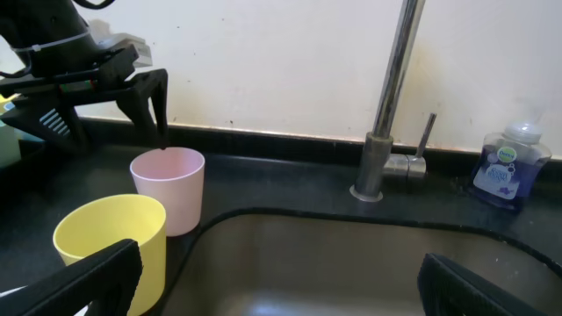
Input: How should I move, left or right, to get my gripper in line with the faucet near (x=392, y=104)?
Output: right
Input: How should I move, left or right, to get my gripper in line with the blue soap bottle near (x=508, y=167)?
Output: right
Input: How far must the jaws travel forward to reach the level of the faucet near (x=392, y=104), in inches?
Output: 10.5
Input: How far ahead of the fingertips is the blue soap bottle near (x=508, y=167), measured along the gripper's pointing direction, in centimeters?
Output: 26.4
